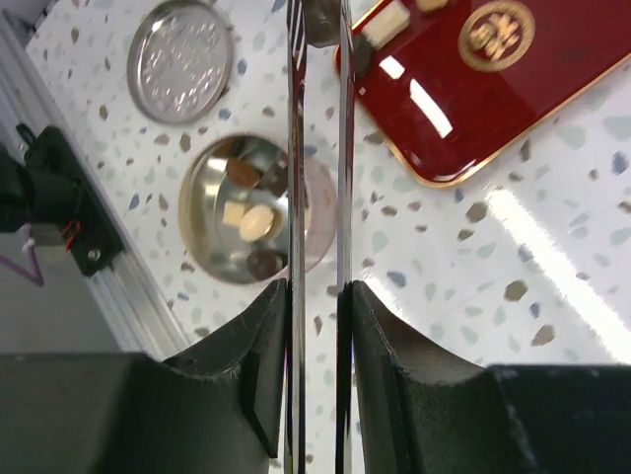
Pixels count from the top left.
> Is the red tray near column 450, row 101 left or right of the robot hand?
Right.
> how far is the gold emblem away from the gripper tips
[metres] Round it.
0.29 m.
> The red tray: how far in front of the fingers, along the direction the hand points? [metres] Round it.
0.22 m.
